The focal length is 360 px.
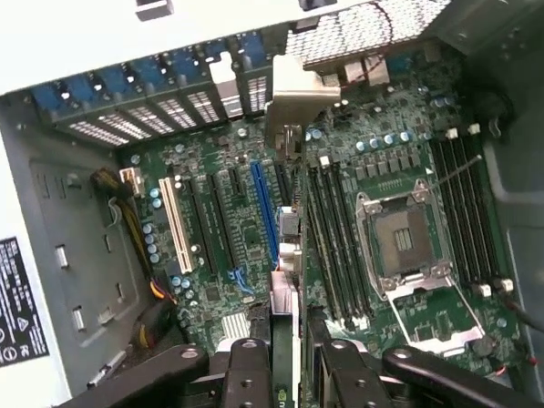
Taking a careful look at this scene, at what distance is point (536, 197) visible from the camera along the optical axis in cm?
28.9

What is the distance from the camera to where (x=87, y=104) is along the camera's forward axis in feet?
0.72

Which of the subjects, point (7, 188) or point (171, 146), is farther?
point (171, 146)

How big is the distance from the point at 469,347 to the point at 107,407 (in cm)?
35.7

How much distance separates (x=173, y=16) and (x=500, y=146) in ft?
0.96

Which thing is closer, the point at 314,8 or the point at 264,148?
the point at 314,8

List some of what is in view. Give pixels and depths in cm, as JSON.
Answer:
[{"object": "open CPU socket", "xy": [401, 235], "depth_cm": 33.5}, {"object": "gpu", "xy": [288, 262], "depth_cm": 15.4}]

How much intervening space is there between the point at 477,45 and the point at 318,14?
0.513 feet

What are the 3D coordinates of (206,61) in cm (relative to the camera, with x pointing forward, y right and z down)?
(22.2, -4.0, -8.8)

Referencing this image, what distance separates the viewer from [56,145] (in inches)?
9.28

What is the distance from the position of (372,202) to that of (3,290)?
0.28 meters

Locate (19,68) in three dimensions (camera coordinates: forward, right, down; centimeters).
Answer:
(17.8, -12.6, -6.8)

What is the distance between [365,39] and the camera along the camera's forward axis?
0.27 meters

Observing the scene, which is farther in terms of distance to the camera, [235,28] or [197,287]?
[197,287]

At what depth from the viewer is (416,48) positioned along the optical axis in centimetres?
31.6

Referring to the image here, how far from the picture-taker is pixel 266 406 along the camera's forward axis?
0.242 ft

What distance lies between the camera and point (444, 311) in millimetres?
336

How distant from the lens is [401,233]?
33.5 centimetres
